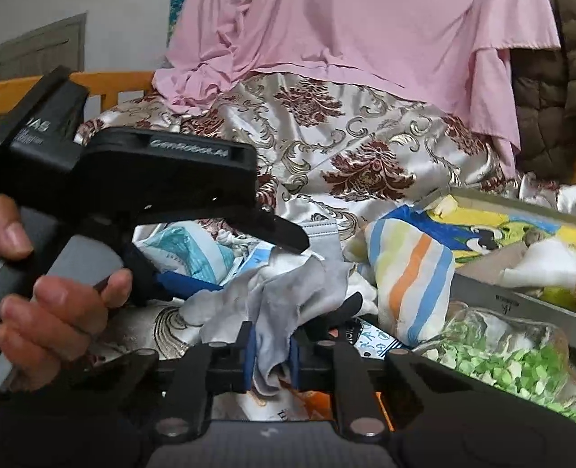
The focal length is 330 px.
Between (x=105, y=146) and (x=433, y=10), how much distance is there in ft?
3.650

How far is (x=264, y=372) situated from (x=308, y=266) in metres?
0.051

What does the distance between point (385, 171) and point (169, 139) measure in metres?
0.465

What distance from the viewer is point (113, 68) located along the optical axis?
3.814ft

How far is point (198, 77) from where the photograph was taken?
0.815 m

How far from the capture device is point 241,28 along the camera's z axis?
0.942 m

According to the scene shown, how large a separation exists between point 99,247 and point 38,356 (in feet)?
0.206

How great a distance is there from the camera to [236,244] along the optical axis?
0.294 m

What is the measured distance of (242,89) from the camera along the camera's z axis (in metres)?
0.753

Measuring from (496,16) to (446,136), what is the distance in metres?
0.422

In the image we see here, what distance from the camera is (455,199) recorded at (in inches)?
19.10

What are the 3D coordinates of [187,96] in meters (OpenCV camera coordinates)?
(-0.246, -0.345, 0.755)

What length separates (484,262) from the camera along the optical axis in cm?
29.8

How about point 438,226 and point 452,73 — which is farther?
point 452,73

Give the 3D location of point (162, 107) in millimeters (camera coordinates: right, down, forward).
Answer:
(-266, -276, 645)

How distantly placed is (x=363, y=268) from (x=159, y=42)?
1.251 m

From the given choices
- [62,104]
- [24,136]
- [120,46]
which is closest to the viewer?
[24,136]

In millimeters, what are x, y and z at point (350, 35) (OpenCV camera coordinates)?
(194, -601, 871)

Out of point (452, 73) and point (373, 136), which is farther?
point (452, 73)

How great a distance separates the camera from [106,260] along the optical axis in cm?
14.6

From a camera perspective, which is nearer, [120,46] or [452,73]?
[452,73]

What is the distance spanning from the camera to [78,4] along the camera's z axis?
1048 millimetres

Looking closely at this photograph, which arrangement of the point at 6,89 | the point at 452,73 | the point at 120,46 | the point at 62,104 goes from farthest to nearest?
the point at 120,46
the point at 452,73
the point at 6,89
the point at 62,104
